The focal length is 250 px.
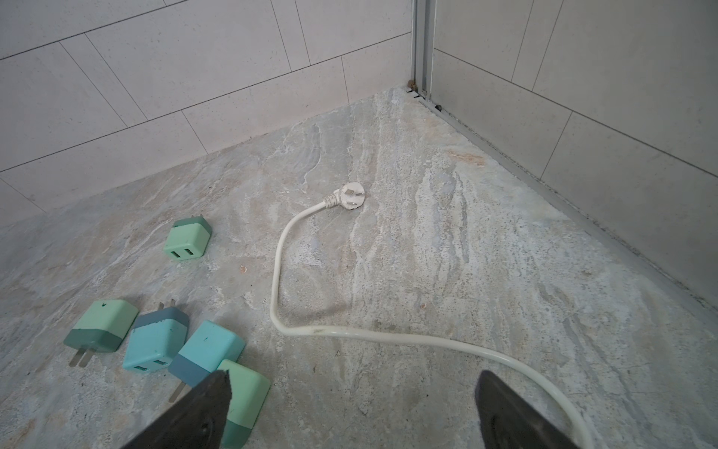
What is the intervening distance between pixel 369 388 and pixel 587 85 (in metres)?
0.357

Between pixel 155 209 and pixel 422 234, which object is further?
pixel 155 209

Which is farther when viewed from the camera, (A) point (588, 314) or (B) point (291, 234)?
(B) point (291, 234)

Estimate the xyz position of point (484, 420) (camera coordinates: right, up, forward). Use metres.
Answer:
(0.048, -0.057, 0.086)

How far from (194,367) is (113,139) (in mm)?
476

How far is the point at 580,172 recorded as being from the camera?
0.972 feet

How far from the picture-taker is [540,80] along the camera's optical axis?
0.311 metres

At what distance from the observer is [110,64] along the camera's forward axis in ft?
1.296

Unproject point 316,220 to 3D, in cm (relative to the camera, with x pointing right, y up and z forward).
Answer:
(-3.8, 2.5, 31.9)

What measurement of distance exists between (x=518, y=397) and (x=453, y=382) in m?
0.126

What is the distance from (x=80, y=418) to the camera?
224 millimetres

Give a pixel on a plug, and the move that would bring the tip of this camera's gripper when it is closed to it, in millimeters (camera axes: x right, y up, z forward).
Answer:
(351, 195), offset (8, 103, 214)

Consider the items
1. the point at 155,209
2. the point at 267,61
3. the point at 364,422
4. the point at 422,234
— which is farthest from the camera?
the point at 267,61

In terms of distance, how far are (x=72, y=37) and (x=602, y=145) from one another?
0.696 metres

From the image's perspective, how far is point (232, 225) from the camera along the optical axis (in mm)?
344

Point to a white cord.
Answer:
(388, 338)

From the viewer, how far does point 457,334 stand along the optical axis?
207mm

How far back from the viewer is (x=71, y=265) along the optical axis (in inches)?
14.13

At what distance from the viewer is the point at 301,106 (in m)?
0.511
